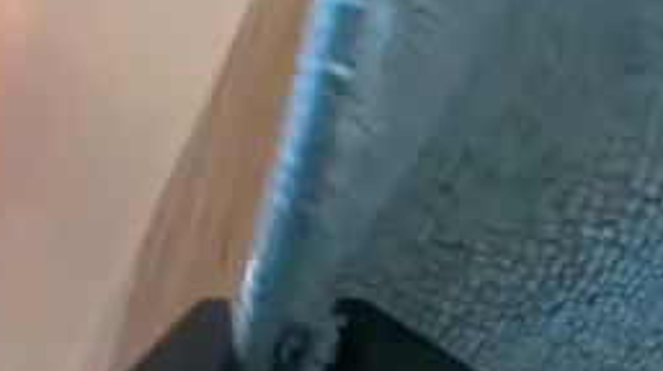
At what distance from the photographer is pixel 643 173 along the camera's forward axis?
121 mm

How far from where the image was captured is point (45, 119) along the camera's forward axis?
6.82 inches

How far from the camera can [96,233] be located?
0.560 ft

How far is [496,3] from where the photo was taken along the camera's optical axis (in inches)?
4.62

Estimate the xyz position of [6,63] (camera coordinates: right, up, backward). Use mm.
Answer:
(-71, 27, -175)

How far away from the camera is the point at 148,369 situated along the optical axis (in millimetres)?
80

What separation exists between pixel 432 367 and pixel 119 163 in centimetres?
10.3

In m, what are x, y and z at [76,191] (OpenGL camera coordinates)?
(-0.055, -0.001, -0.172)

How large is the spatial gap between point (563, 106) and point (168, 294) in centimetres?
8.4

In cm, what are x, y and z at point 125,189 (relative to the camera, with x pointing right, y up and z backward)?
(-4.3, -0.1, -16.9)

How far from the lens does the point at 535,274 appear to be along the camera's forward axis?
12.0 cm

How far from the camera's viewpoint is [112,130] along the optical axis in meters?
0.170

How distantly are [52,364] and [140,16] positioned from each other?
0.077 meters

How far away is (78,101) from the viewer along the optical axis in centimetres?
17.1

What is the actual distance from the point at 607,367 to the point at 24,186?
0.120m

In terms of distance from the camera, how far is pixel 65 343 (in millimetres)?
173

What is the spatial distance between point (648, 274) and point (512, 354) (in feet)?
0.070

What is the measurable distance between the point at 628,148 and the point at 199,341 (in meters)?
0.067
